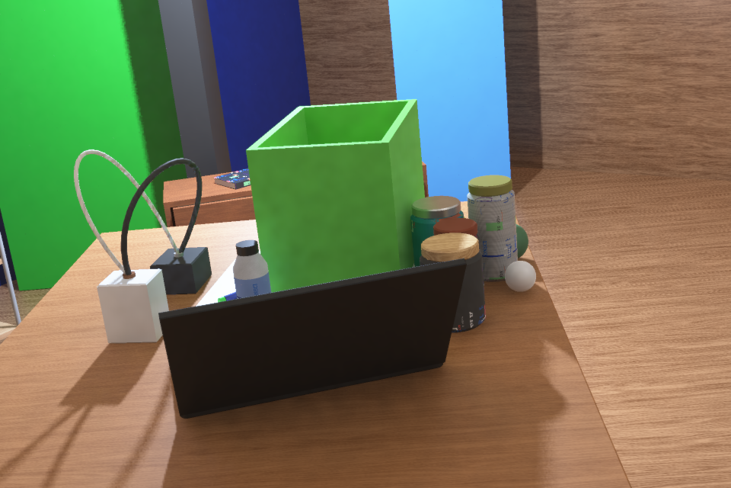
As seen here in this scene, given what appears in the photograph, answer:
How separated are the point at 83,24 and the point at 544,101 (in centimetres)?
224.1

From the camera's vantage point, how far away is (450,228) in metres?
1.28

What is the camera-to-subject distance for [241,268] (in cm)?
127.6

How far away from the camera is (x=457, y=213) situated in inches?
54.19

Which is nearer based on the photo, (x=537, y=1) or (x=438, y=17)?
(x=438, y=17)

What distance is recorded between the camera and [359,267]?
133.7cm

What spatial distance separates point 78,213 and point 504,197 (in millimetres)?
2691

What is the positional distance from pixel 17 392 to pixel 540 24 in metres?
3.78

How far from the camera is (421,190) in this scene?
156.2 centimetres

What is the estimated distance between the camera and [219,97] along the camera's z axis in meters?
3.41

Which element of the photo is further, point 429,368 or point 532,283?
point 532,283

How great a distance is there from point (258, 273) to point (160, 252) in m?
0.41

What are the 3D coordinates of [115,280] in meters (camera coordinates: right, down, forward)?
(-0.333, 0.048, 1.264)

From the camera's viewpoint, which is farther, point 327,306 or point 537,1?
point 537,1

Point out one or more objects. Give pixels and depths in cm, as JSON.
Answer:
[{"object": "ball", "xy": [520, 276], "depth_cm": 128.7}, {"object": "laptop", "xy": [311, 338], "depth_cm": 99.5}]

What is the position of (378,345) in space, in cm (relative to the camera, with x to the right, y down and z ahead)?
(1.5, 11.2, 104.3)

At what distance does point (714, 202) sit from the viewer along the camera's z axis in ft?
13.06

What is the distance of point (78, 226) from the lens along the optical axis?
144.99 inches
